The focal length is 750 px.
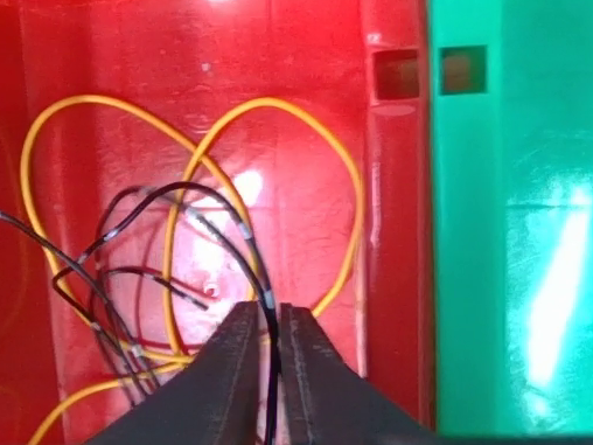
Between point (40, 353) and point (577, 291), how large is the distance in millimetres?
143

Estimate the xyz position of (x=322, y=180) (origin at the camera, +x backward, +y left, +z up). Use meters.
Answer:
(-0.194, -0.007, 0.011)

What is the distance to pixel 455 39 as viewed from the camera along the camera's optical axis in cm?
11.0

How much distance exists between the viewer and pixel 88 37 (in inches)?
7.81

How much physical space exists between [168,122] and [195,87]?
12 millimetres

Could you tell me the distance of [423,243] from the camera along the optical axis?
117 millimetres

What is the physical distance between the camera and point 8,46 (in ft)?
0.628

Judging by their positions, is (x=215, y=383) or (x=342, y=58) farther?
(x=342, y=58)

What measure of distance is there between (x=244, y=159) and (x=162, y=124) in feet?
0.077

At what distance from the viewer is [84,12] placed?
19.7 centimetres

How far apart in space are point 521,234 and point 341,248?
0.148 ft

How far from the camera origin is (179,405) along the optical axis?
0.303ft

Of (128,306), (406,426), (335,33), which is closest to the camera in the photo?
(406,426)

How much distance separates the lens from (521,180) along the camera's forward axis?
187 mm

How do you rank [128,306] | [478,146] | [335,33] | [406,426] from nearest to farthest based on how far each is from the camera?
[406,426], [478,146], [335,33], [128,306]

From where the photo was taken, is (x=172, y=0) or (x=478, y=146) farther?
(x=172, y=0)

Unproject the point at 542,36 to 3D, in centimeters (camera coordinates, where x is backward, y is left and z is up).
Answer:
(-18.0, -5.8, 4.4)

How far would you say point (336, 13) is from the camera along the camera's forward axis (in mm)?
186

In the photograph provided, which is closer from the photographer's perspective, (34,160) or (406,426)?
(406,426)

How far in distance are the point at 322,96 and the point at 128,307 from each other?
3.15 inches

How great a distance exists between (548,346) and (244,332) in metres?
0.100

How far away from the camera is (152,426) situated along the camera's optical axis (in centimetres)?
8.6

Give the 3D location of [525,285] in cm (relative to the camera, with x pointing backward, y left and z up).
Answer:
(-19.1, -5.8, -1.6)
